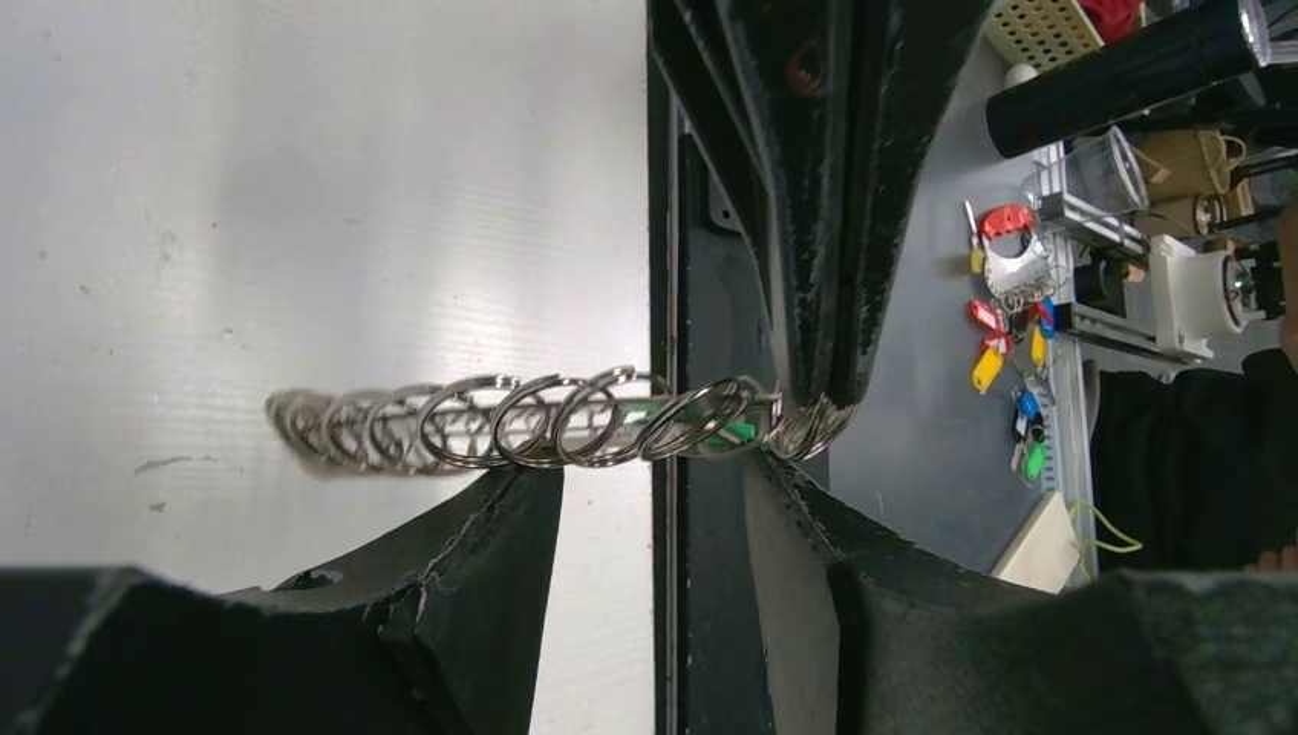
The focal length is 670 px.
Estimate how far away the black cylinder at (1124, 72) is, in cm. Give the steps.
Physical size: about 6.3 cm
Edge pixels: (1113, 45), (1140, 110)
Size in the image = sqrt((1140 - 1113)^2 + (110 - 45)^2) = 70 px
Depth = focal length * physical size / size in the image = 670 * 6.3 / 70 = 60.3 cm
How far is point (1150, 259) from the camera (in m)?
0.853
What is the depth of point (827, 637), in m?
0.077
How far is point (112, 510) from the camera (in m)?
0.243
